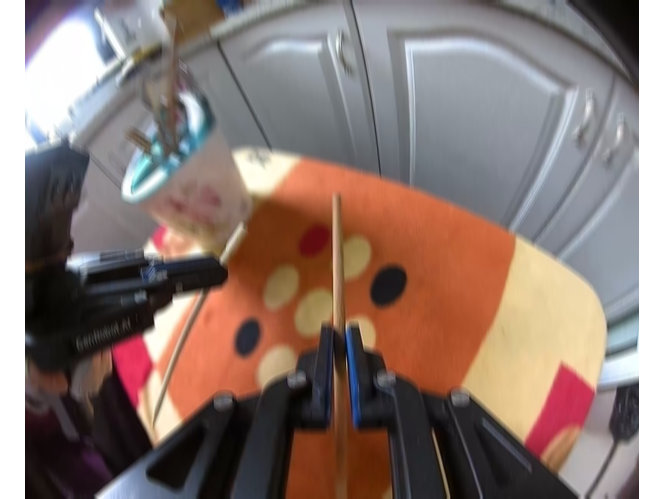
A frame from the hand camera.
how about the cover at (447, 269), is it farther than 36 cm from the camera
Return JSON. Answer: {"estimate": false}
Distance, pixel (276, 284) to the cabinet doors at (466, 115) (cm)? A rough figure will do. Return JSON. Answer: {"estimate_cm": 42}
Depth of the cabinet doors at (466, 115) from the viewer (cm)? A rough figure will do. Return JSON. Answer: {"estimate_cm": 31}
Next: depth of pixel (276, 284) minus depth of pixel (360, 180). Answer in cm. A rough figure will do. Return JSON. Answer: {"estimate_cm": -3}
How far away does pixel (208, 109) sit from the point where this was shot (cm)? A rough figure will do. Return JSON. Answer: {"estimate_cm": 15}
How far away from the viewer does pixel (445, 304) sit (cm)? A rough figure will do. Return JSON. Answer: {"estimate_cm": 17}
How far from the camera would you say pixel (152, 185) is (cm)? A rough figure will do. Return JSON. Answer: {"estimate_cm": 14}
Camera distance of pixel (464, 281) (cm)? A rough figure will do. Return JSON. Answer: {"estimate_cm": 17}
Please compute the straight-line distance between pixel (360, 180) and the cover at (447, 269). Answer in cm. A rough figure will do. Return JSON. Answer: {"estimate_cm": 13}
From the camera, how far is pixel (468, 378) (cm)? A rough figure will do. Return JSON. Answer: {"estimate_cm": 14}
